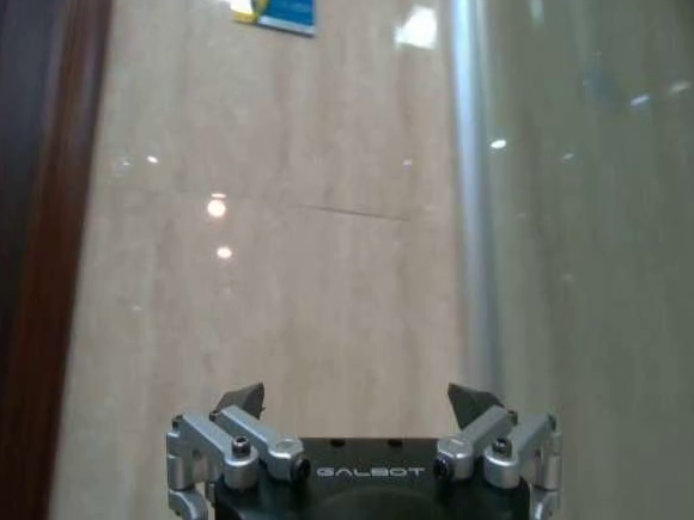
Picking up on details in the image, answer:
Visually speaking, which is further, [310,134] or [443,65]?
[443,65]

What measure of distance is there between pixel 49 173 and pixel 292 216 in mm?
385

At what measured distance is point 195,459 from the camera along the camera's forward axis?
145 millimetres

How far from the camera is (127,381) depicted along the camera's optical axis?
470 millimetres

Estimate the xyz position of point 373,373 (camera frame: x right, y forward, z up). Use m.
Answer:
(0.037, 0.535, -0.116)

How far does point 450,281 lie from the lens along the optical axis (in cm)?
58.7

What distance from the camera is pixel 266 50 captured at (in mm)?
591

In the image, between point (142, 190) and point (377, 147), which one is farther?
point (377, 147)

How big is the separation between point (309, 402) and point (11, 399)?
0.406 meters

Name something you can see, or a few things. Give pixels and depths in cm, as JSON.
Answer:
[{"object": "blue-and-yellow sticker", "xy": [266, 0], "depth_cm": 60.8}]

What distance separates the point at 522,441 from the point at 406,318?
422 mm

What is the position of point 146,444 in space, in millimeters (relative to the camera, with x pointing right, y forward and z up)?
(-241, 462, -166)

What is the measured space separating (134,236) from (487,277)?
502mm

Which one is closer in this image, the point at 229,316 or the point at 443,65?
the point at 229,316

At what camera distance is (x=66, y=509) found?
44.1 centimetres

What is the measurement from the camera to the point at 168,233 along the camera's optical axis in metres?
0.511

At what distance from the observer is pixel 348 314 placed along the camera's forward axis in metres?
0.543

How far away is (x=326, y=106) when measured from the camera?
1.953ft
